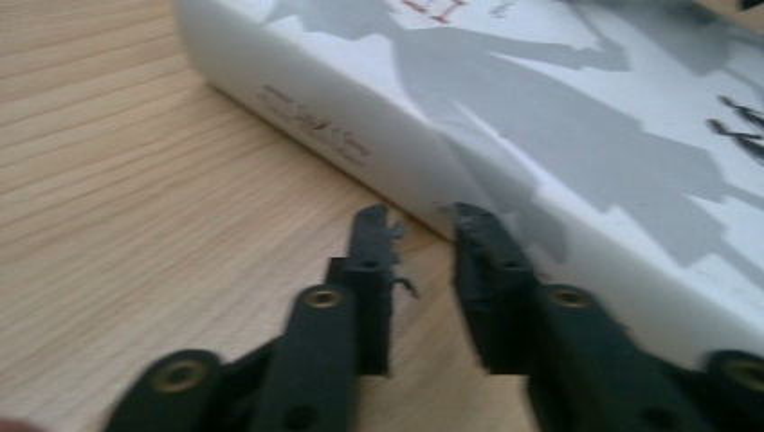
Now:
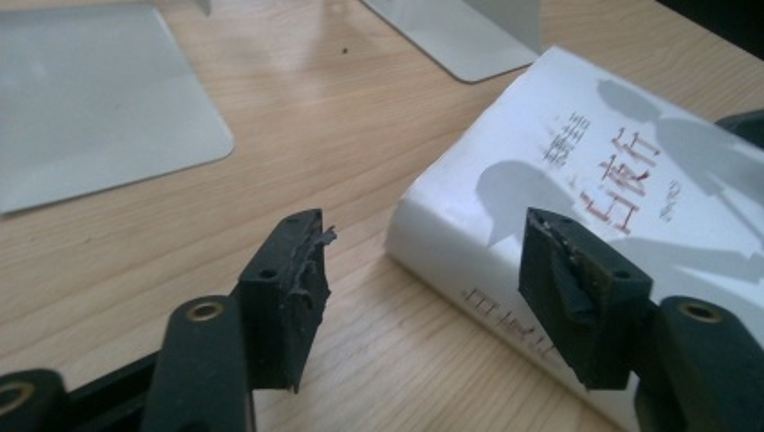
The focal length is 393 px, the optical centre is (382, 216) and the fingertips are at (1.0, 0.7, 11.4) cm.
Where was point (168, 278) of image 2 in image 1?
out of view
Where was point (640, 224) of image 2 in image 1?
[463, 17]
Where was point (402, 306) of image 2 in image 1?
[212, 130]
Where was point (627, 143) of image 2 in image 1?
out of view
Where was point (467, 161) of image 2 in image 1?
out of view
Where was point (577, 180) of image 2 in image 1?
out of view
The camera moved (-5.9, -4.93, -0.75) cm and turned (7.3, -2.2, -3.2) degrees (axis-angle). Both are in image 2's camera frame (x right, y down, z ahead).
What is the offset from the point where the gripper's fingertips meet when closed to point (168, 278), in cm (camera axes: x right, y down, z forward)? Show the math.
Same point in image 1: out of view, so can't triangulate
Estimated depth ≈ 13.5 cm
Right of the camera = (x - centre x) * depth / focal length = (168 - 382) * 13.5 / 393 = -7.4 cm
Down from the camera = (y - centre y) * depth / focal length = (278 - 216) * 13.5 / 393 = 2.1 cm
Offset = (right, down, depth) - fingertips = (-7.4, 2.1, 13.5) - (1.0, 0.7, 11.4) = (-8.4, 1.4, 2.1) cm
Between the fingers? no
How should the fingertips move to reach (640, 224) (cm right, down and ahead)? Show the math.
Same point in image 1: (463, 17)
Lens distortion: small
Without the rotation = (463, 17) rotated by (-7.3, 2.2, 3.2) degrees = (483, 80)
Shift in x = 483 - 640 = -157 px
Pixels from centre = 483 - 382 = 101 px
Depth = (focal length * move right - pixels from centre * move ahead) / shift = (393 * (-5.9) - 101 * (-0.75)) / (-157) = (-2318.7 - (-75.75)) / (-157) = -2242.95 / (-157) = 14.3 cm
Right of the camera = (x - centre x) * depth / focal length = (640 - 382) * 14.3 / 393 = 9.4 cm
Down from the camera = (y - centre y) * depth / focal length = (224 - 216) * 14.3 / 393 = 0.3 cm
Offset = (right, down, depth) - fingertips = (9.4, 0.3, 14.3) - (1.0, 0.7, 11.4) = (8.4, -0.4, 2.9) cm
Between the fingers? no
